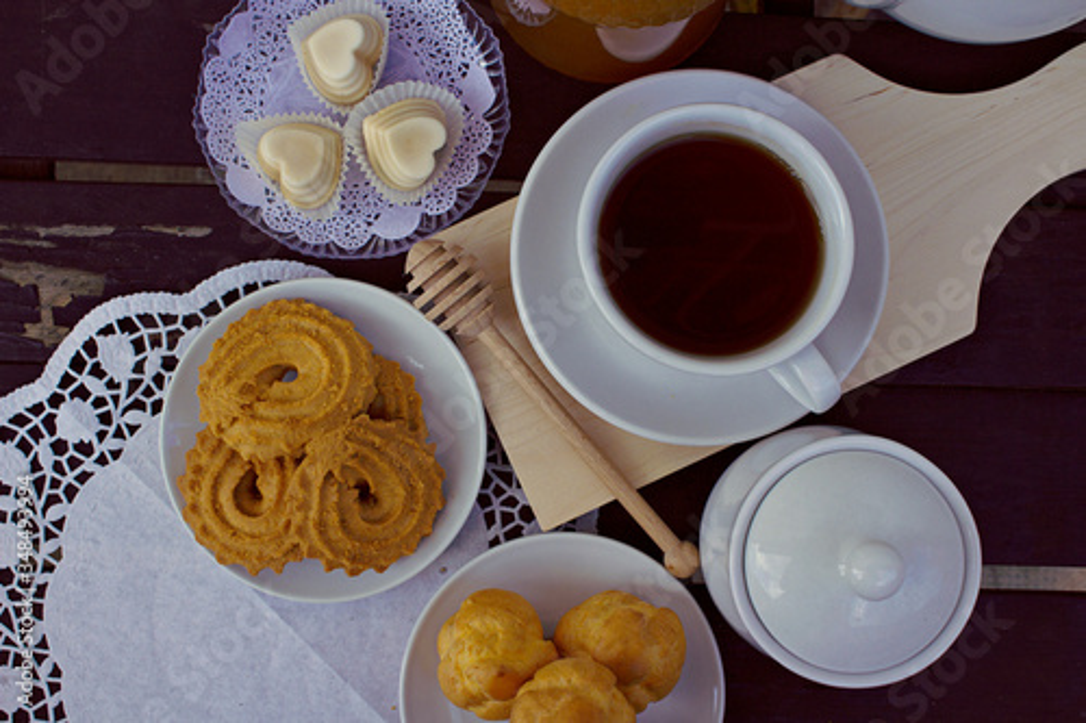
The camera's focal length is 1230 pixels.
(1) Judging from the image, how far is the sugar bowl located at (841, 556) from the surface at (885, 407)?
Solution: I get 12 cm.
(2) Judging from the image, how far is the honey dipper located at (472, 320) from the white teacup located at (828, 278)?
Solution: I get 14 cm.
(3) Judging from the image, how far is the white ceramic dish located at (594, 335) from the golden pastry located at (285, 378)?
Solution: I get 14 cm.
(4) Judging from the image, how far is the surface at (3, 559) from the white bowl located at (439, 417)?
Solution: I get 20 cm.
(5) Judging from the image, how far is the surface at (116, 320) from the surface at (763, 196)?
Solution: I get 28 cm.
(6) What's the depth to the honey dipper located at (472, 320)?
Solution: The camera is 49 cm from the honey dipper located at (472, 320).
